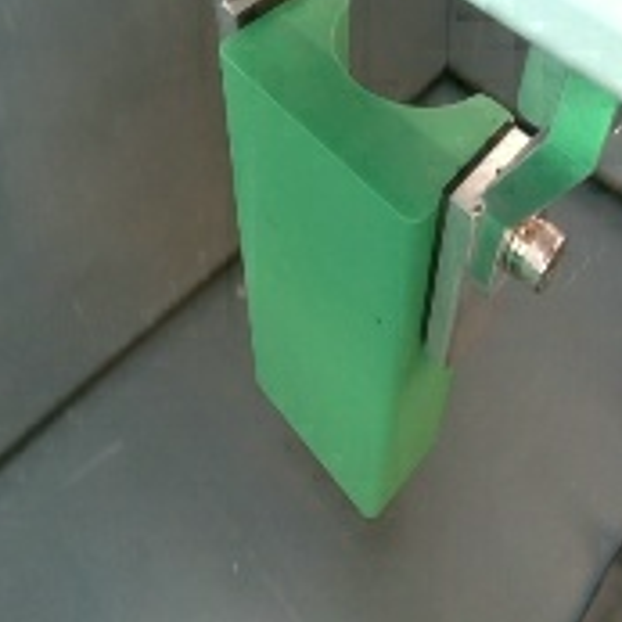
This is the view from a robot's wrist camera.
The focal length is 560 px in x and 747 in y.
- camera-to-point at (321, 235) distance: 13.0 centimeters
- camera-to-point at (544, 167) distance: 9.9 centimeters
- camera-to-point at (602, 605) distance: 20.9 centimeters
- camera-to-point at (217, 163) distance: 29.5 centimeters
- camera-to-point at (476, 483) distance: 24.2 centimeters
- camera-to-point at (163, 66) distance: 28.1 centimeters
